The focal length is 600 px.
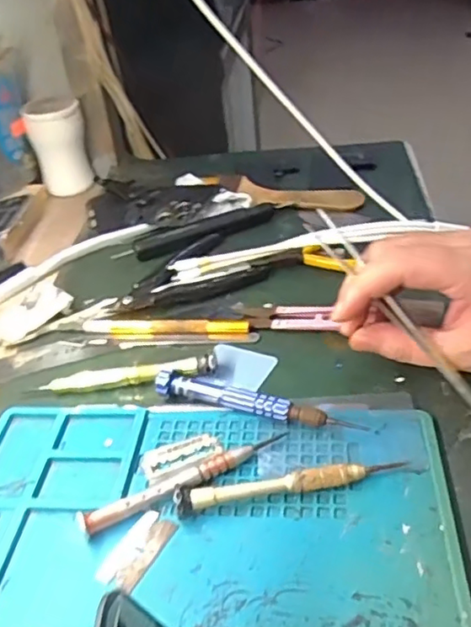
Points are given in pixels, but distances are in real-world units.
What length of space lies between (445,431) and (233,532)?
12.6 cm

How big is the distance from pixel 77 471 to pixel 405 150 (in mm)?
446

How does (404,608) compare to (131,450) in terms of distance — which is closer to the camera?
(404,608)

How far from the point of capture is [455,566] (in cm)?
25.2

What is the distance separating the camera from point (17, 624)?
24.8 cm

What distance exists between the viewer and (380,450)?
0.304 meters

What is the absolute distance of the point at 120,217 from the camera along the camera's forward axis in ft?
1.733

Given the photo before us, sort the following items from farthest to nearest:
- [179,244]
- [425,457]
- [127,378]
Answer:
[179,244] → [127,378] → [425,457]

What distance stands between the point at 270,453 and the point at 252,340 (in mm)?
97

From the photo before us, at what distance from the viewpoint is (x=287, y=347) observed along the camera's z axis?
0.385 m

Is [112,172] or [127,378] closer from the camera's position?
[127,378]

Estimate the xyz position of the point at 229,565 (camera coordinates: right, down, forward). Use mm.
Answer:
(-3, 113, 263)

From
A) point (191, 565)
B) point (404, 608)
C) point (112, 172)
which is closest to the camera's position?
point (404, 608)

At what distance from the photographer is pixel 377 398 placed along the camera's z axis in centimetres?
33.3

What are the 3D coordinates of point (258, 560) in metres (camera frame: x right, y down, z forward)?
(0.010, 0.112, 0.263)

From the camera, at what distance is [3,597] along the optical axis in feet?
0.848

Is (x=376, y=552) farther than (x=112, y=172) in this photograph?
No

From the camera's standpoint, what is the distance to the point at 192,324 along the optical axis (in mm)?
400

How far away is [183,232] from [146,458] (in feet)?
0.732

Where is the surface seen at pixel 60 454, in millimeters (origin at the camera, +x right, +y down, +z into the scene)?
(-96, 78, 323)

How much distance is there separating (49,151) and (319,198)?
10.20 inches

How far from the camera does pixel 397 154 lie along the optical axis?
0.583 m

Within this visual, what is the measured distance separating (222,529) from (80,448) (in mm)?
97
